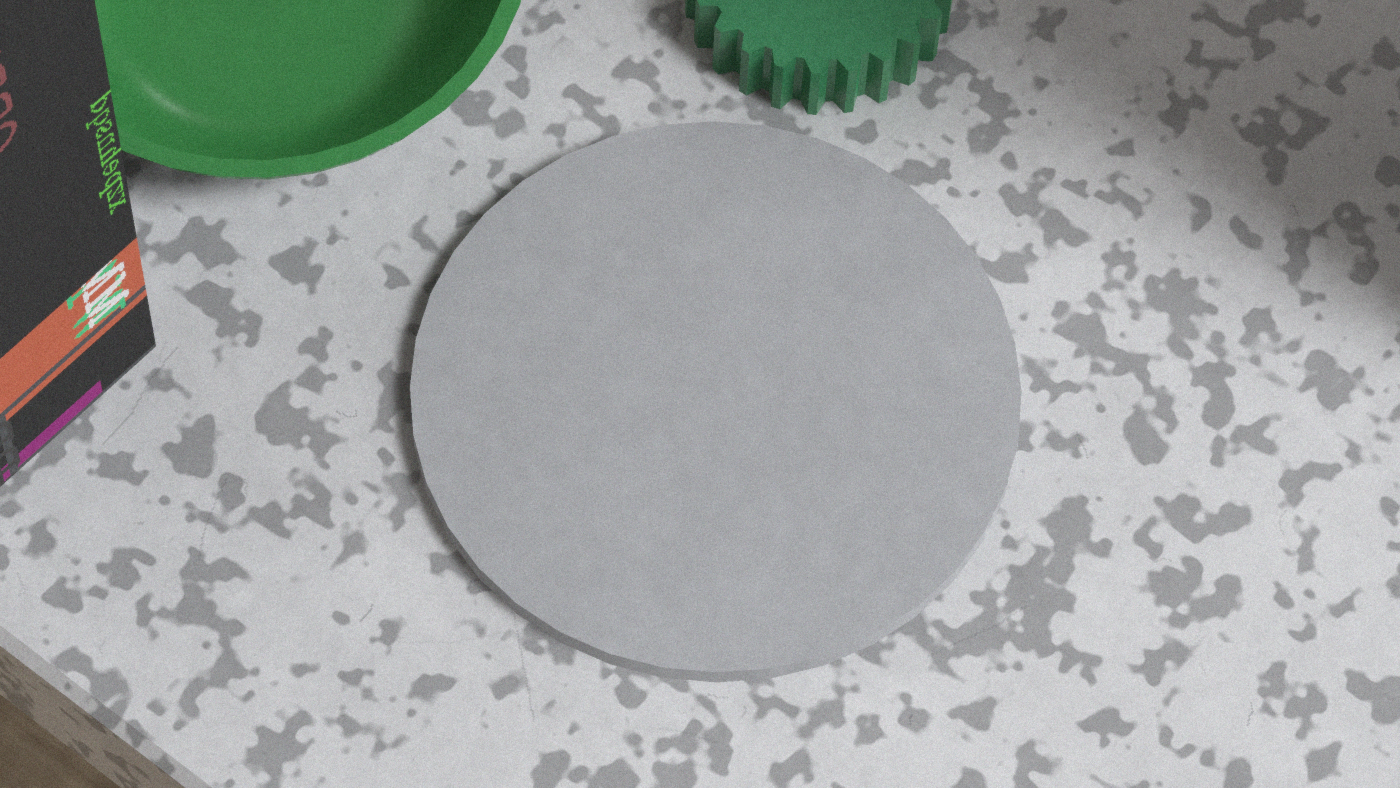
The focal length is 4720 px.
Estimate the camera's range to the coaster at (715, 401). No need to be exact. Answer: 72 centimeters.
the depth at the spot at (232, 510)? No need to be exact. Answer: 72 centimeters.
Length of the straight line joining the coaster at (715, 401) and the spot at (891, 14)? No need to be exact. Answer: 7 centimeters.
